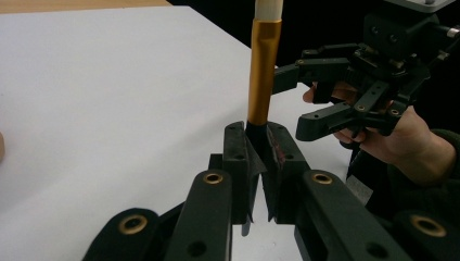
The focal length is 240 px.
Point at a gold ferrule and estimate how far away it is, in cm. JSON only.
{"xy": [266, 29], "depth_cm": 7.5}
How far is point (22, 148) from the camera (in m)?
0.201
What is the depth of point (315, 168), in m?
0.339
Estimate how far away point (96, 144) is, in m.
0.231
